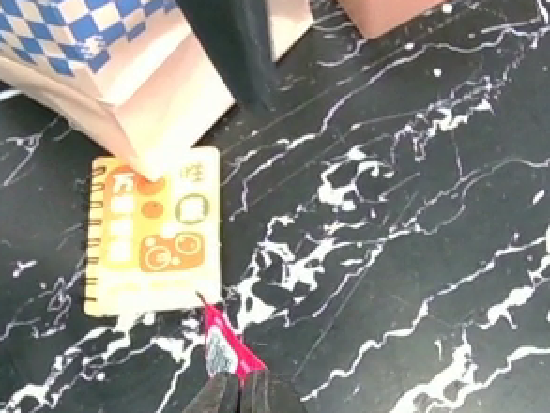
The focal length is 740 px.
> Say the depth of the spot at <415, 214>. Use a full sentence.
The spot at <415, 214> is at a depth of 427 mm.
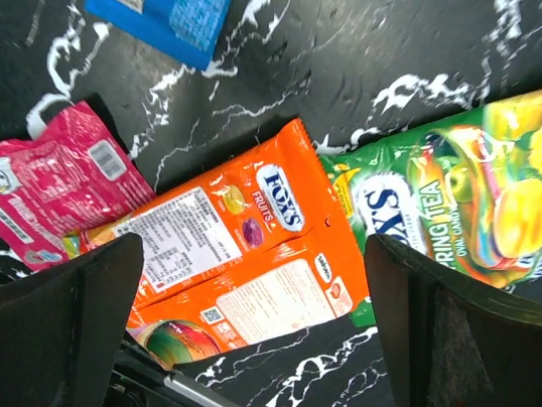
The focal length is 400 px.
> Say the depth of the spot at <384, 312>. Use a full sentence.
The spot at <384, 312> is at a depth of 126 mm.
